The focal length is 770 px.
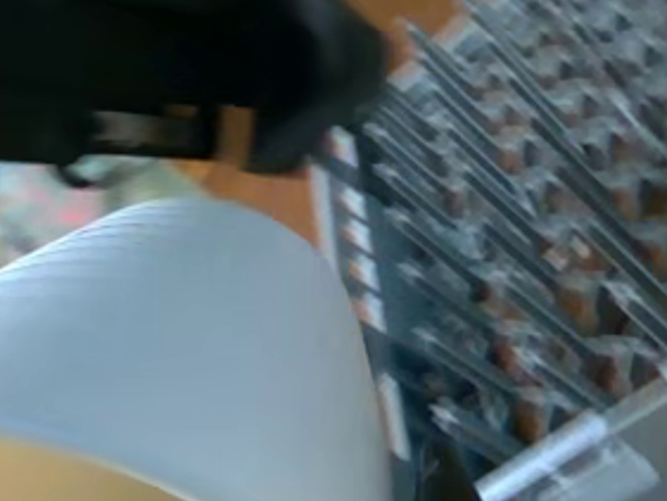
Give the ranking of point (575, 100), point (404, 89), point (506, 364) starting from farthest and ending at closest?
point (404, 89) > point (575, 100) > point (506, 364)

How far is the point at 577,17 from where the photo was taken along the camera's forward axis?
0.590 m

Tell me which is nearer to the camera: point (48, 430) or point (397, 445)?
point (48, 430)

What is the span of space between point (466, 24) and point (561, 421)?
40.1cm

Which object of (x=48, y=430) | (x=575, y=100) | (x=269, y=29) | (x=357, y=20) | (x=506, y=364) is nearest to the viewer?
(x=48, y=430)

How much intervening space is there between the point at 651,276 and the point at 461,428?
0.141 metres

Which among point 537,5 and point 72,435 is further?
point 537,5

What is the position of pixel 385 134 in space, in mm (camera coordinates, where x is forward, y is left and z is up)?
(626, -44, 95)

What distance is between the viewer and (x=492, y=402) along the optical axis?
464 mm

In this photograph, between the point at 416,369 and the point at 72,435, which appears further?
the point at 416,369

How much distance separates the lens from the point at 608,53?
0.542 meters

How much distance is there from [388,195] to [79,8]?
39.2 centimetres

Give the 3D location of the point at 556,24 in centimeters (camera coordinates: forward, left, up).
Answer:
(60.5, -18.1, 18.2)

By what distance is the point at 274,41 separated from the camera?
0.229 meters

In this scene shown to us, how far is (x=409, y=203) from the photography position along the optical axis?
1.911ft

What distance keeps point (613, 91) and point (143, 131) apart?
0.391 metres

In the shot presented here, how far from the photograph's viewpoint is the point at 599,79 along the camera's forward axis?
1.771ft

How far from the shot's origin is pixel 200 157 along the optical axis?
24.8cm

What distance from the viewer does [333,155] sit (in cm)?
59.8

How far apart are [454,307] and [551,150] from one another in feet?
0.434

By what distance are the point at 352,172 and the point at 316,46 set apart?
0.388 meters

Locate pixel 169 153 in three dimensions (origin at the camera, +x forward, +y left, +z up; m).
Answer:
(0.242, 0.050, 0.030)

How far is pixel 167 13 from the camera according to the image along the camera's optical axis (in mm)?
225
